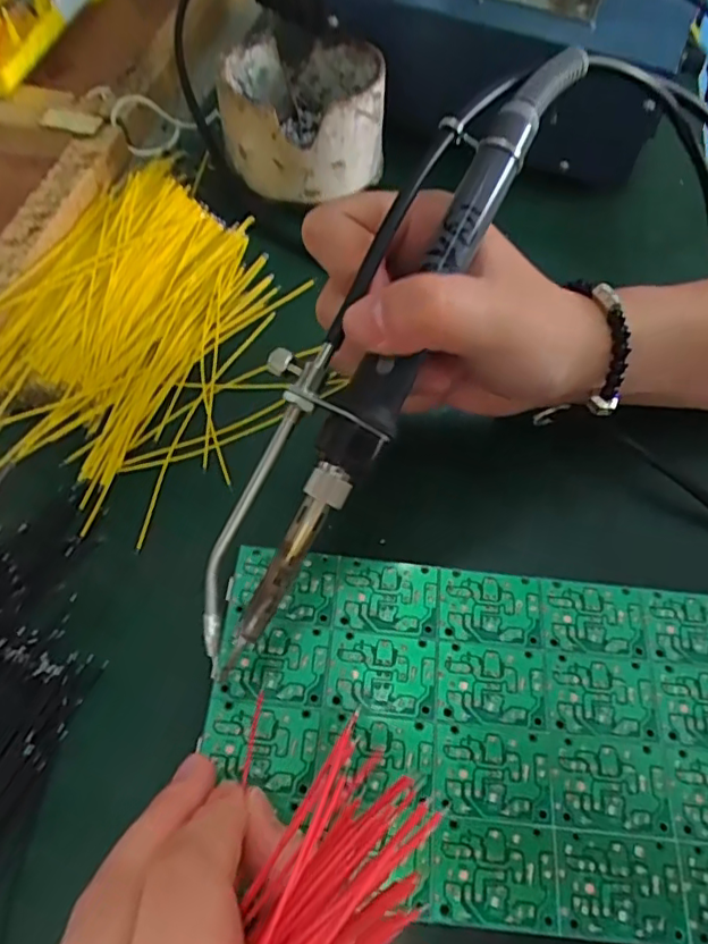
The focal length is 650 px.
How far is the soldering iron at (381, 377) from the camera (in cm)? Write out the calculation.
Edge pixels: (544, 63), (214, 679)
Real span parallel to the image plane ≈ 21.1 cm
Span in pixels = √((544 − 214)² + (679 − 63)²) = 699 px
Depth = focal length × real span / span in pixels = 650 × 21.1 / 699 = 19.6 cm
